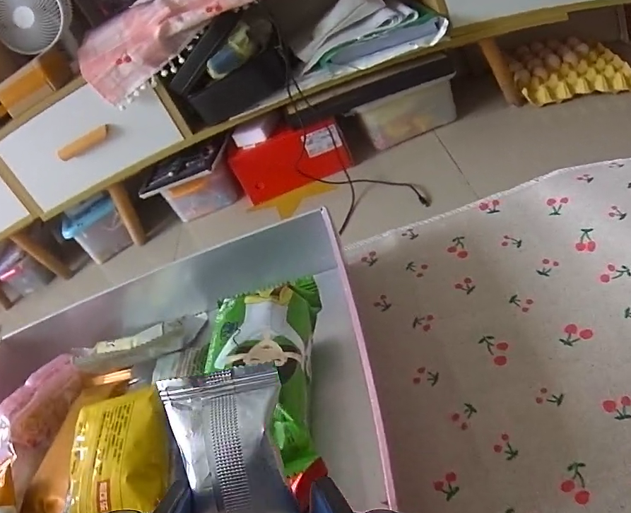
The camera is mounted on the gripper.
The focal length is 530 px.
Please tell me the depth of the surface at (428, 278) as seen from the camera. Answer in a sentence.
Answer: The depth is 11.4 inches.
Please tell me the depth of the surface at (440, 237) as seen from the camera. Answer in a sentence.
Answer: The depth is 12.4 inches.
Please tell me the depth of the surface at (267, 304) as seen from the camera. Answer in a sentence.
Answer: The depth is 10.0 inches.
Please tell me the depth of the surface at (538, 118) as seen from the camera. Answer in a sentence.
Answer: The depth is 38.5 inches.
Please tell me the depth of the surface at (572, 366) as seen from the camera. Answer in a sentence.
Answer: The depth is 8.6 inches.
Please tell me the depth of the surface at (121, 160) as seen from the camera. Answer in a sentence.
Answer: The depth is 39.3 inches.
